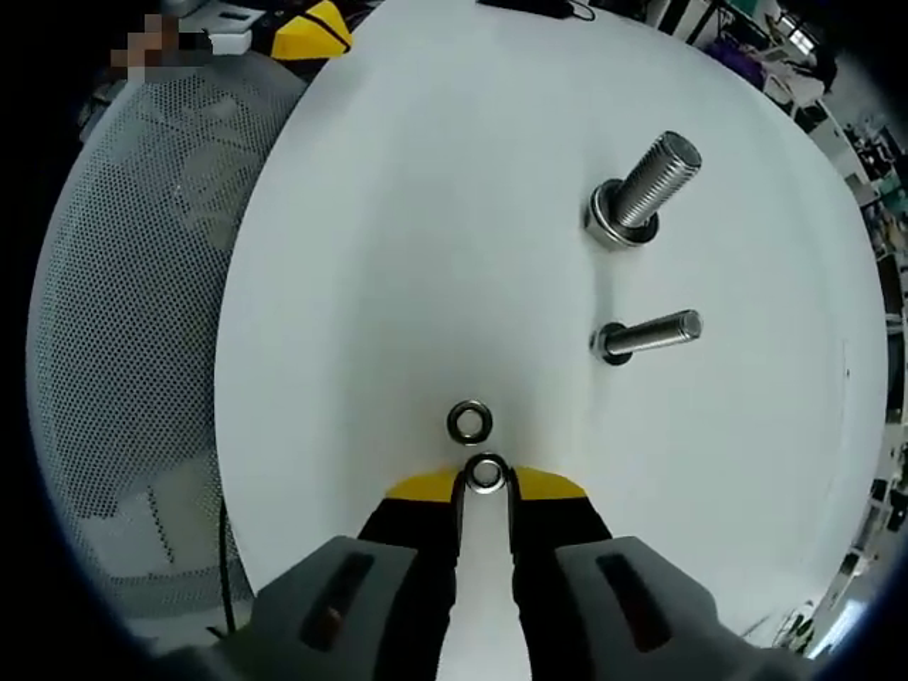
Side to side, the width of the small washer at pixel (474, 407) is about 2 cm.
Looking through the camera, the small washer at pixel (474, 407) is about 13 cm away.
